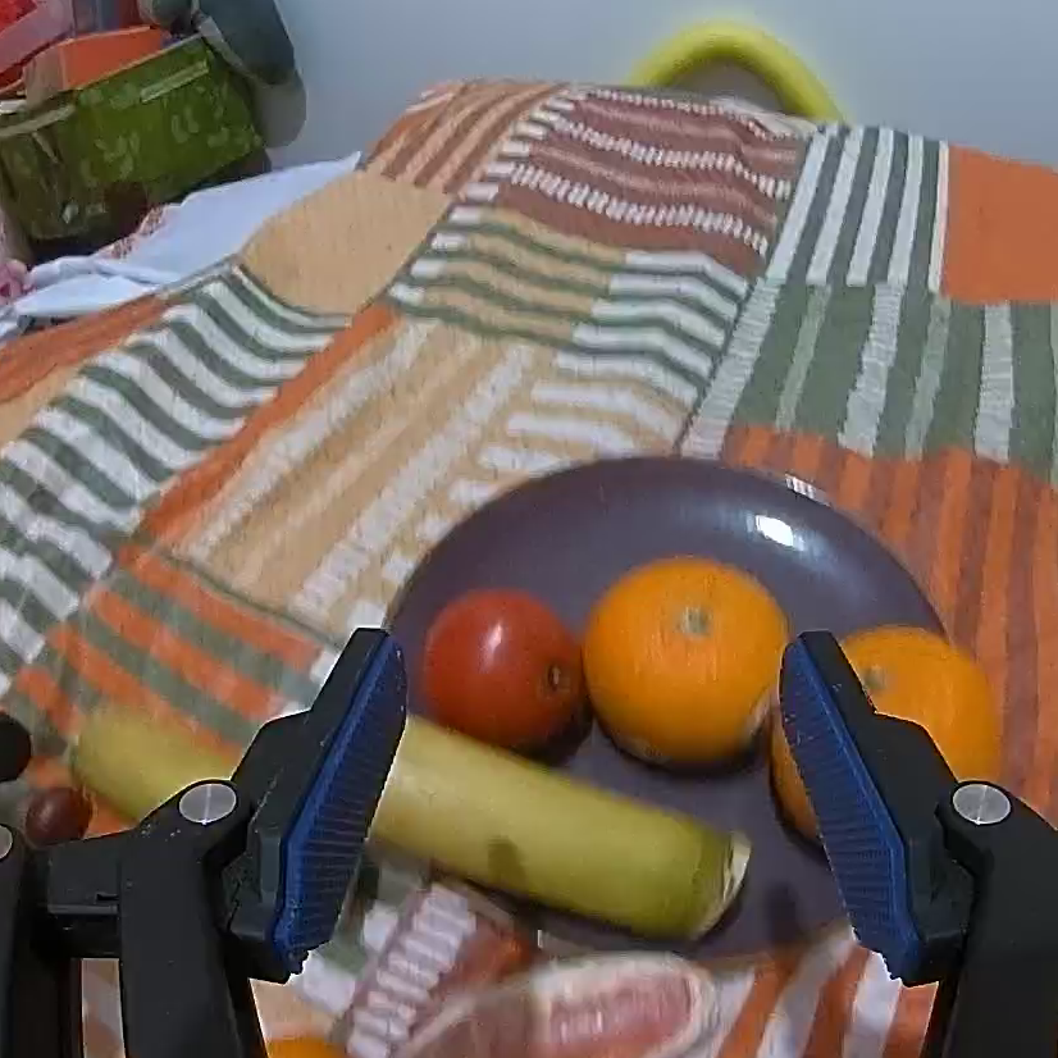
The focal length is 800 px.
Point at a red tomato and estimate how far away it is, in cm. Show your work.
Location: (500, 669)
Edges: (424, 640), (582, 693)
Size in the image = √((582 − 424)² + (693 − 640)²) = 167 px
Actual size ≈ 4.9 cm
Distance = focal length × actual size / size in the image = 800 × 4.9 / 167 = 23.5 cm
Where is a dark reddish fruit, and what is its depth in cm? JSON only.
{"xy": [59, 813], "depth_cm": 20.7}
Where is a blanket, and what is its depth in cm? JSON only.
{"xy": [159, 506], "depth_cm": 31.1}
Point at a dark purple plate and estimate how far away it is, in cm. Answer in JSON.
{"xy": [564, 536], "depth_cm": 29.4}
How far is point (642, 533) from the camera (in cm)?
29.6
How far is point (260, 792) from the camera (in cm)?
7.9
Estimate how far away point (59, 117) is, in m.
1.126
